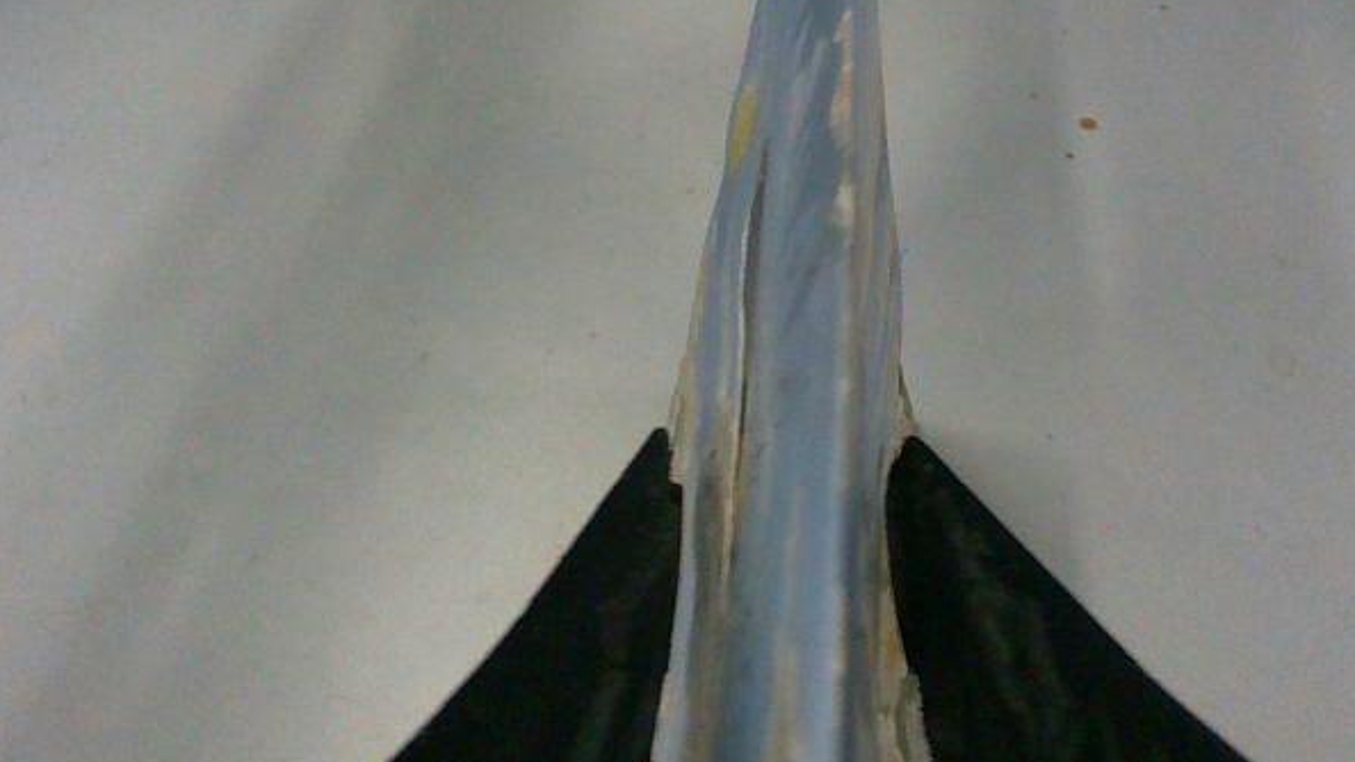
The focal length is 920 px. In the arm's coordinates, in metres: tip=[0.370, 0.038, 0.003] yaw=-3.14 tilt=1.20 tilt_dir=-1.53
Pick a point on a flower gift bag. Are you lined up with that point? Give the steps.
Flower gift bag: pixel (801, 208)
Going straight down, the gripper lands at: (789, 455)
Gap right in the picture ≈ 0.002 m
Gap up in the picture ≈ 0.014 m
Picture right, in the arm's axes = (cos(yaw), sin(yaw)) = (cos(-3.14), sin(-3.14)) = (-1.000, -0.002)
Picture up, in the arm's axes = (-sin(yaw), cos(yaw)) = (0.002, -1.000)
Move = gap right · picture right + gap up · picture up = 0.002 · (-1.000, -0.002) + 0.014 · (0.002, -1.000) = (-0.002, -0.014) m
Target = tip + move = (0.370, 0.038) + (-0.002, -0.014) = (0.368, 0.024) m
Length of the move = √((-0.002)² + (-0.014)²) = 0.014 m
Lined up (within 0.02 m)? 0.014 < 0.02, so yes
